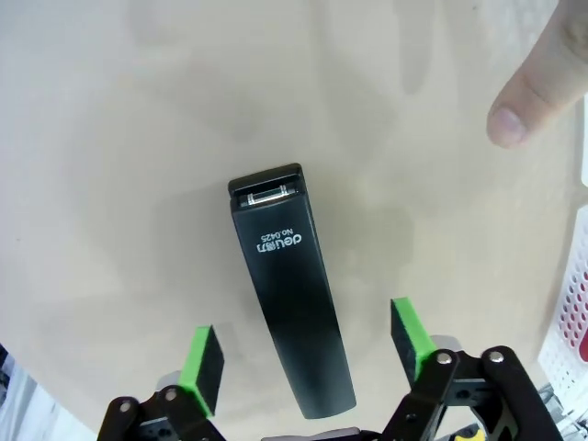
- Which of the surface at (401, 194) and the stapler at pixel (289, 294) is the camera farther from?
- I think the surface at (401, 194).
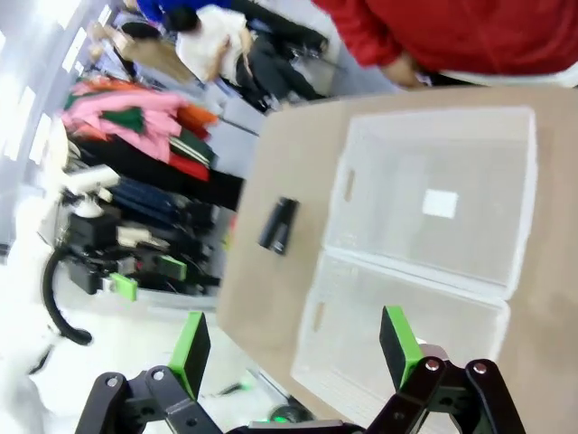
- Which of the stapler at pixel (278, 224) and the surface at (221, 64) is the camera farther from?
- I think the surface at (221, 64).
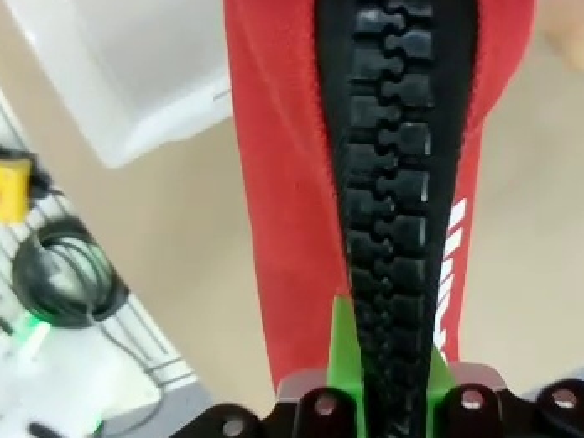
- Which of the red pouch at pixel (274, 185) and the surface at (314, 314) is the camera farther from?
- I think the surface at (314, 314).
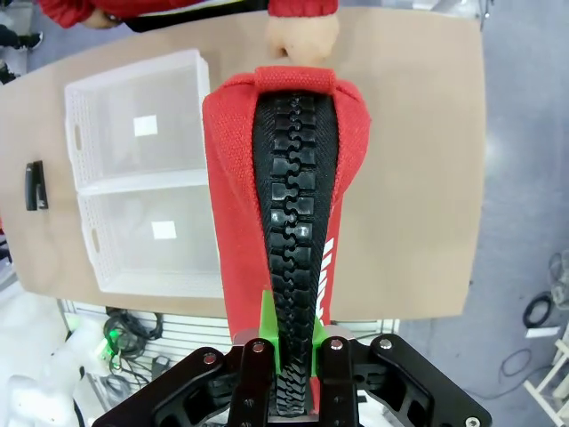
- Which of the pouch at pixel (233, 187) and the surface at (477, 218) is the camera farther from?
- I think the surface at (477, 218).
